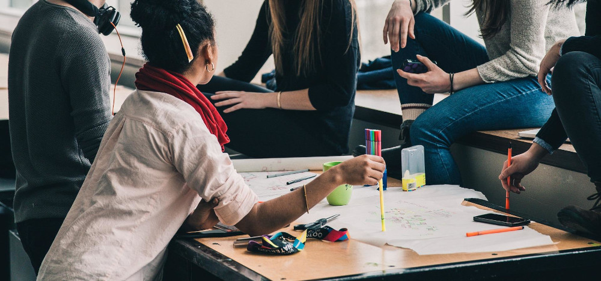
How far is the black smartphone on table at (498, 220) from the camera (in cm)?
271.4
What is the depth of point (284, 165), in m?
3.36
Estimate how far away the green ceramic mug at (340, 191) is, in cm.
291.3
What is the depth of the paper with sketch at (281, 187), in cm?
315.7
